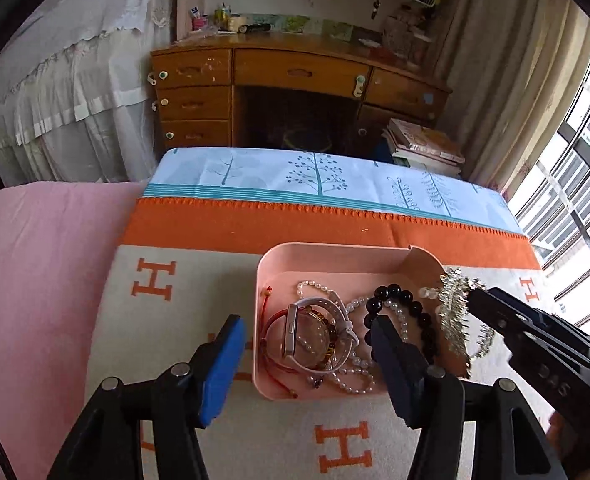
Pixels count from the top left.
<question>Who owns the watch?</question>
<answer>Can't tell from the photo</answer>
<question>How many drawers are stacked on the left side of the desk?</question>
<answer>Three drawers</answer>
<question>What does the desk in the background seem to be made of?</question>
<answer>Wood</answer>
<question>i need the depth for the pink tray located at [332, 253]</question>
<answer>Approximately 23.1 centimetres.</answer>
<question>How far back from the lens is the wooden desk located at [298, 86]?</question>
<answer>Approximately 83.2 centimetres.</answer>
